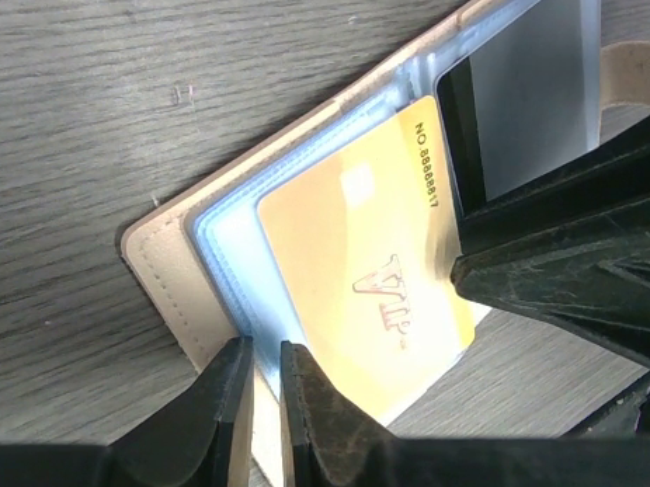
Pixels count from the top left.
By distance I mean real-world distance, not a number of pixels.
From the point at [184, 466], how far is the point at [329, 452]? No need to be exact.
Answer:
~2 centimeters.
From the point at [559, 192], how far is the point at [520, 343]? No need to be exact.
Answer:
~10 centimeters.
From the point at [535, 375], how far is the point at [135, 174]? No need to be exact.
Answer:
~20 centimeters.
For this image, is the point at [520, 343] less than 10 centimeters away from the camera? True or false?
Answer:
False.
